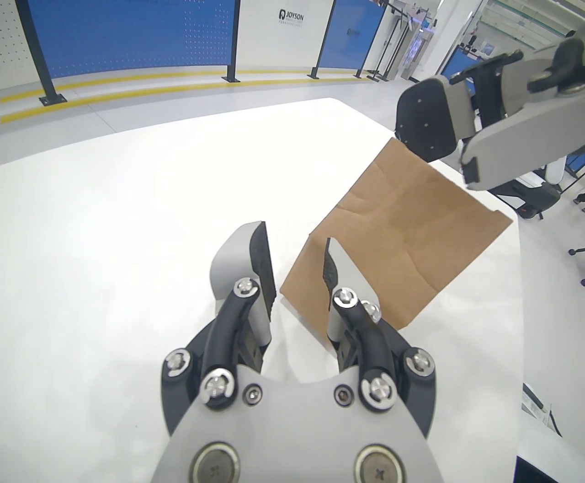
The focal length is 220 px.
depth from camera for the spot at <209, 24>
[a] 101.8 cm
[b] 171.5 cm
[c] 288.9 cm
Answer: [b]
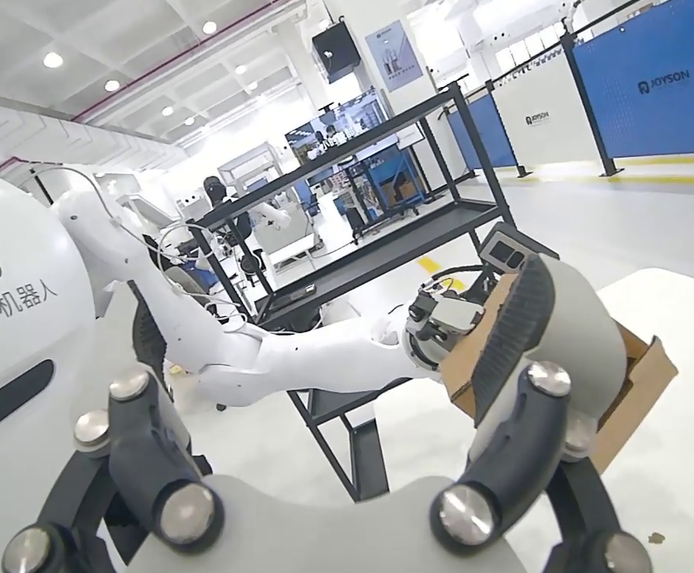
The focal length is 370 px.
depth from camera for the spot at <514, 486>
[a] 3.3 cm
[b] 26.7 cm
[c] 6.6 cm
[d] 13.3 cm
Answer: [c]
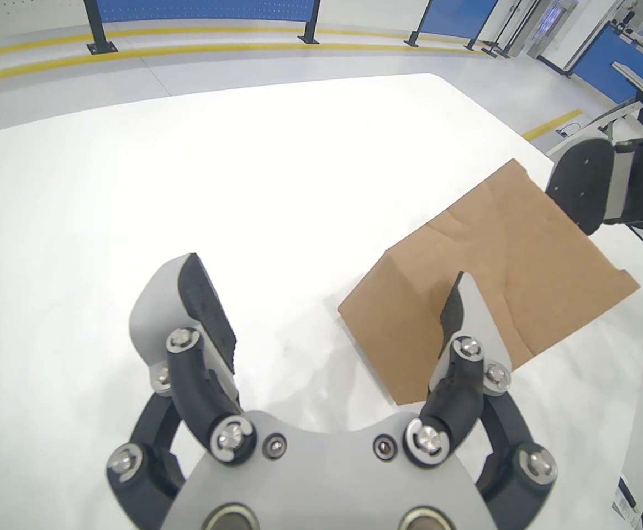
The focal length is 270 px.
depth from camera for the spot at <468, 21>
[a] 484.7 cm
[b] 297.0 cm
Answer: [b]
